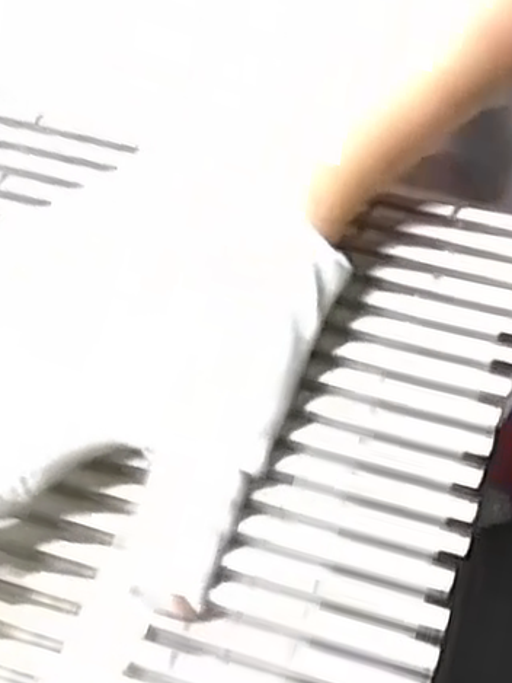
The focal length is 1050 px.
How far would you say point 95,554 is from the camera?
0.945 ft

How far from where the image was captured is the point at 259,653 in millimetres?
269

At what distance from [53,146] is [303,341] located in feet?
0.42

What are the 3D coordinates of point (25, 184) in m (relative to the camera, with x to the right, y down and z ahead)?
(-0.076, -0.052, 0.356)

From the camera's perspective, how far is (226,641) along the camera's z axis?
0.27m

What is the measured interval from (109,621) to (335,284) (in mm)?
107

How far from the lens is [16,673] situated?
0.27m

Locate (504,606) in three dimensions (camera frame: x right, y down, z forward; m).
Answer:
(0.108, 0.115, 0.452)

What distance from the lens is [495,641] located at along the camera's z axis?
45.1 centimetres

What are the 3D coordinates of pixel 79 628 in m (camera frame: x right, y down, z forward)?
(-0.045, 0.074, 0.278)

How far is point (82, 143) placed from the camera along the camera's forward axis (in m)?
0.36

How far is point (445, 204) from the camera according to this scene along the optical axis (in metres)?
0.34

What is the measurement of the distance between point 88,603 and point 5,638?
22mm

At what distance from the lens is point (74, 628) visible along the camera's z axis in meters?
0.28

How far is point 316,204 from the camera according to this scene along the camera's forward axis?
281 mm
